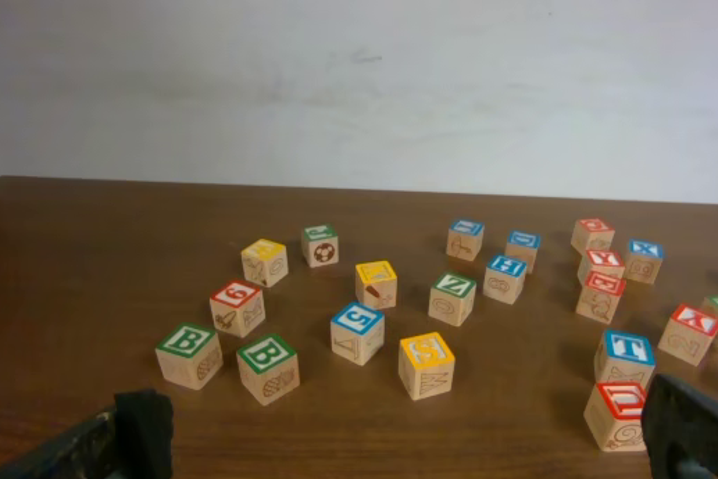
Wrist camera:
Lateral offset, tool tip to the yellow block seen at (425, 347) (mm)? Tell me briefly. Approximately 22 millimetres to the right.
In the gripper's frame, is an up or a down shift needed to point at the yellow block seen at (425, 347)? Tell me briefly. Move the gripper down.
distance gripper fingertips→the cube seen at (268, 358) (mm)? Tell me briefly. Estimated at 222 millimetres.
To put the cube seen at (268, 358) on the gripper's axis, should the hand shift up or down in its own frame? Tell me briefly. You'd move down.
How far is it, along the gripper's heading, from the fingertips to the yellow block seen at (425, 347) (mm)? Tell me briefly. That'd be 180 millimetres.
